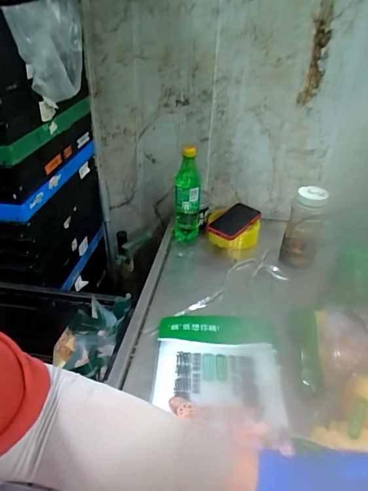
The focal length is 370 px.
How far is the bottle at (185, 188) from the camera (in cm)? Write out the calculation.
Edges: (187, 145), (186, 242)
True span: about 24.5 cm
Span in pixels = sqrt((187 - 186)^2 + (242 - 145)^2) = 97 px
Depth = focal length * true span / span in pixels = 370 * 24.5 / 97 = 93.5 cm
